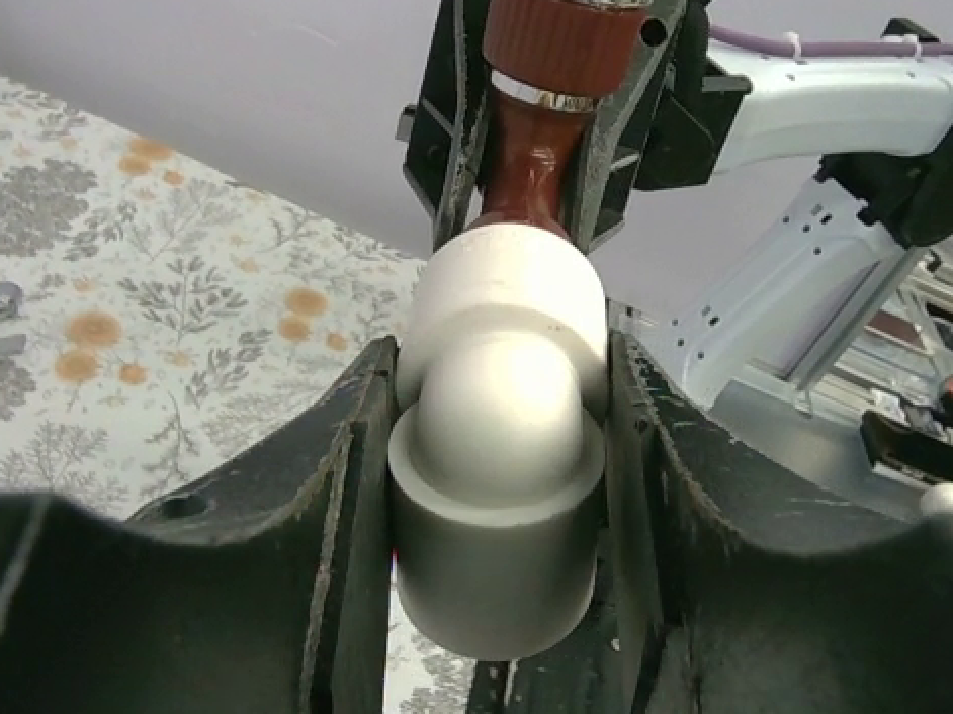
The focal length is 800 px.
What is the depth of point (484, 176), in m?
0.201
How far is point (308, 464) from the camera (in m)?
0.087
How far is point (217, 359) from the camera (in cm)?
64.9
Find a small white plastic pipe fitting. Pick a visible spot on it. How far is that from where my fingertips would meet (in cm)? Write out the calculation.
Where the fingertips would meet: at (509, 360), depth ≈ 14.9 cm
Small white plastic pipe fitting: at (500, 369), depth ≈ 12.1 cm
Ahead = object depth - fingertip depth = 12.1 - 14.9 = -2.8 cm
Right of the fingertips ≈ -0.1 cm
Down from the fingertips ≈ -0.2 cm
Straight-line distance = sqrt(ahead^2 + right^2 + down^2) = sqrt((-2.8)^2 + (-0.1)^2 + (-0.2)^2) = 2.8 cm
